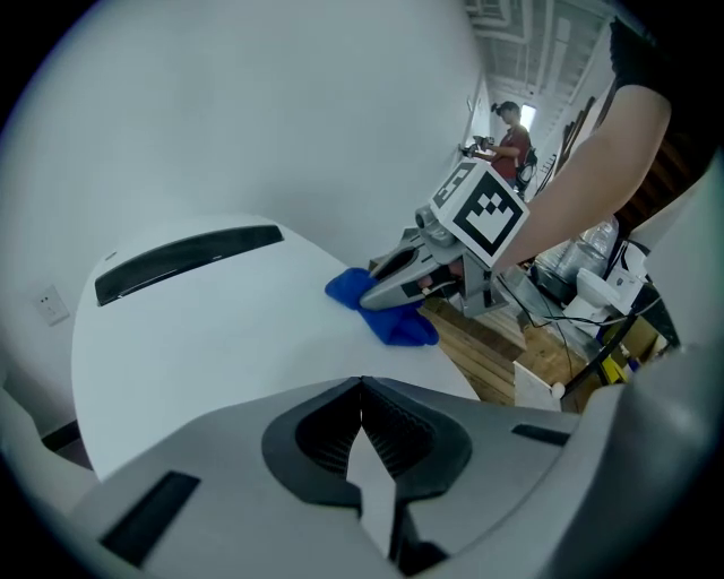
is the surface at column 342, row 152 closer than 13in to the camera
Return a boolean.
False
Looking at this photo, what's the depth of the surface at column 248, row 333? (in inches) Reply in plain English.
It's 6.0in away.
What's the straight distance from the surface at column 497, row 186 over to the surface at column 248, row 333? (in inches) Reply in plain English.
I'd say 10.1in.
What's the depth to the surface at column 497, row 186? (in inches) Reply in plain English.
4.0in or so.
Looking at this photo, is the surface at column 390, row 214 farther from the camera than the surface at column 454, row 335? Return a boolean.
True
